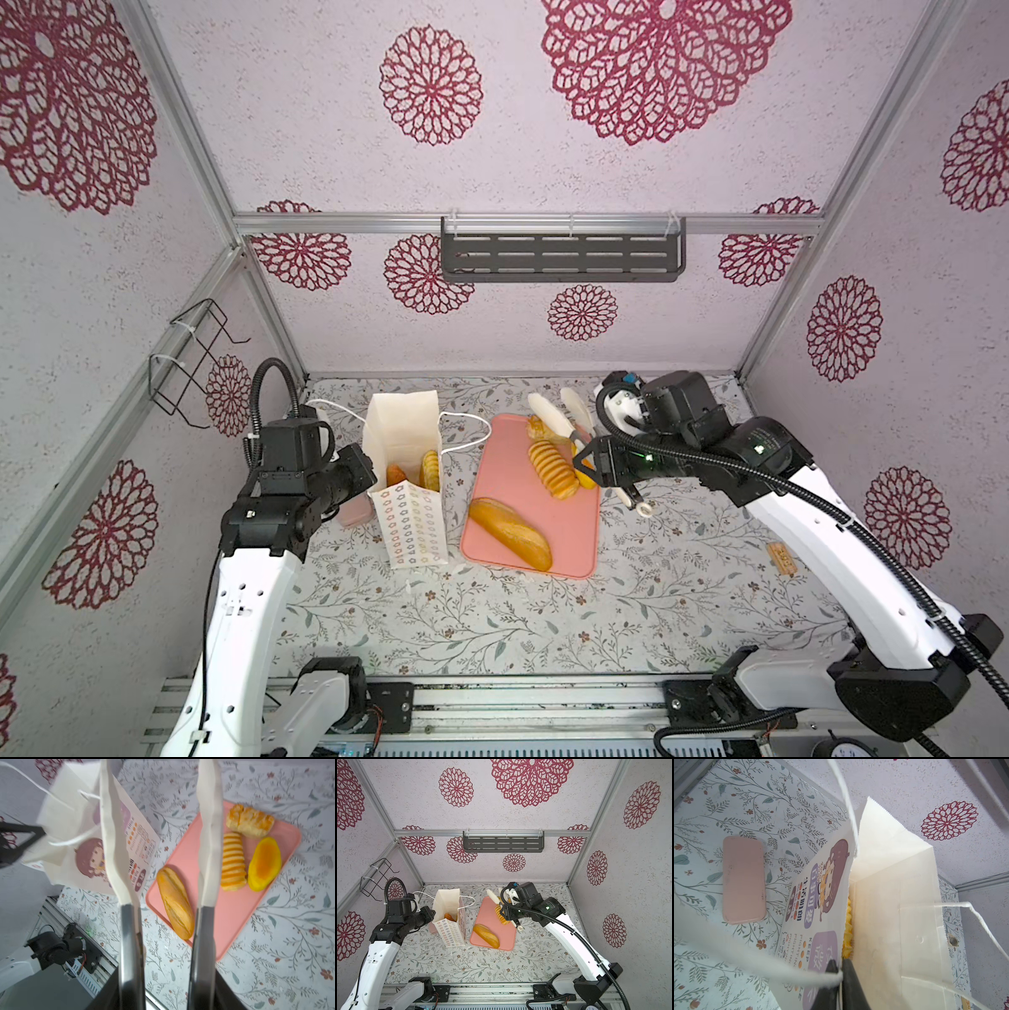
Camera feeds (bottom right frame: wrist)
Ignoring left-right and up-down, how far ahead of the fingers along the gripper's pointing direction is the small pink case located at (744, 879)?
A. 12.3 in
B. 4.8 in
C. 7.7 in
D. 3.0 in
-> C.
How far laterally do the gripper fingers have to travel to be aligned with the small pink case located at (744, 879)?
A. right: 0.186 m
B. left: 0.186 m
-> B.
